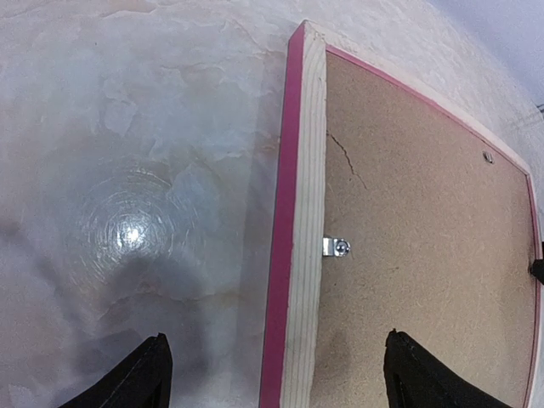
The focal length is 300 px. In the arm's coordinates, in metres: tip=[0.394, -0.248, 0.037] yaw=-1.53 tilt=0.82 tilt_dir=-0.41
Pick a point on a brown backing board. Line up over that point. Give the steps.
Brown backing board: at (435, 221)
Going straight down, the gripper lands at: (248, 339)
Error right in the picture ~ 0.115 m
Error up in the picture ~ 0.055 m
Picture right, in the arm's axes = (cos(yaw), sin(yaw)) = (cos(-1.53), sin(-1.53)) = (0.041, -0.999)
Picture up, in the arm's axes = (-sin(yaw), cos(yaw)) = (0.999, 0.041)
Move = error right * picture right + error up * picture up = 0.115 * (0.041, -0.999) + 0.055 * (0.999, 0.041) = (0.060, -0.113) m
Goal = tip + move = (0.394, -0.248) + (0.060, -0.113) = (0.454, -0.361) m
Distance to move = sqrt(0.060**2 + (-0.113)**2) = 0.128 m
Lined up before moving (within 0.02 m)? 0.128 >= 0.02, so no
